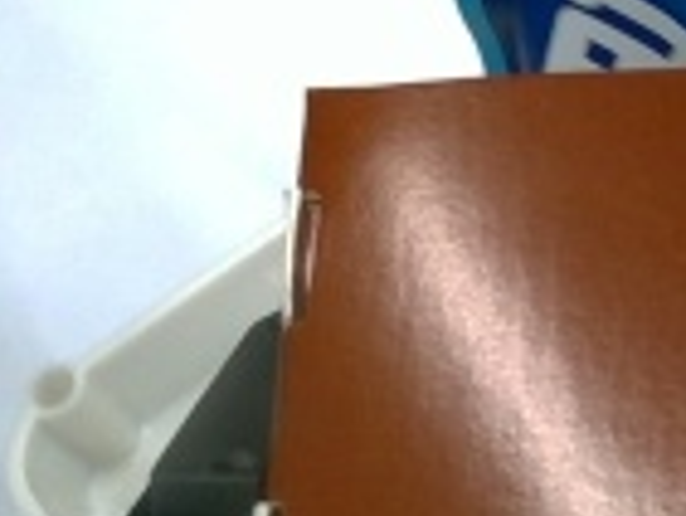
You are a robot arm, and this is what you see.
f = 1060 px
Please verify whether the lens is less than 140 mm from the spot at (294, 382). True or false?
true

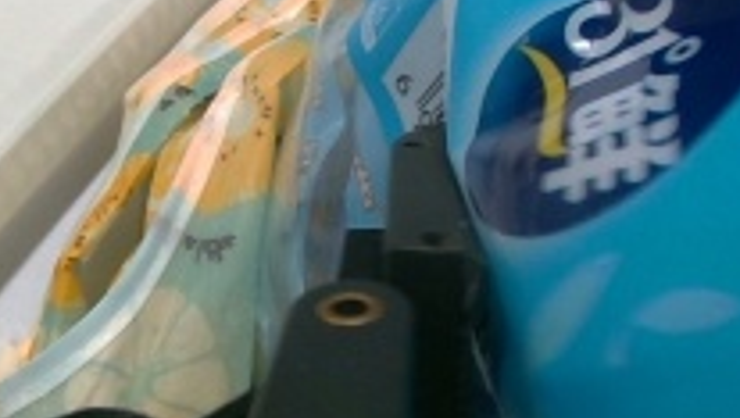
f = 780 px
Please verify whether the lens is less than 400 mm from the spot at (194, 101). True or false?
true

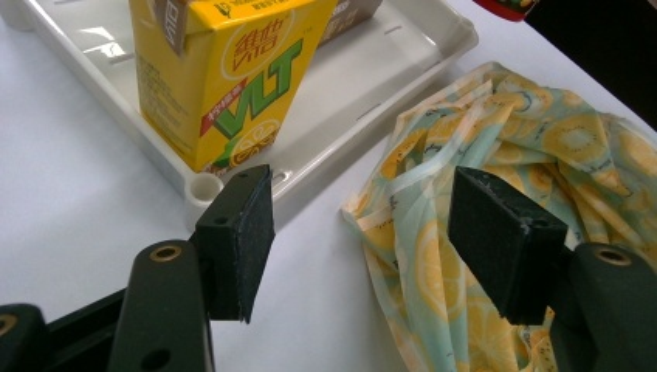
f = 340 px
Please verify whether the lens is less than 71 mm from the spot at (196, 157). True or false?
false

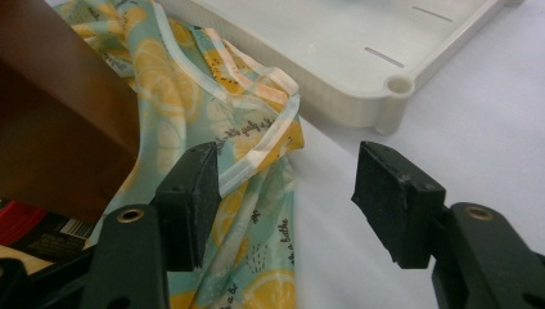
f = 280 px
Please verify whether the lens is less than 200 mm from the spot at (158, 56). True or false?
true

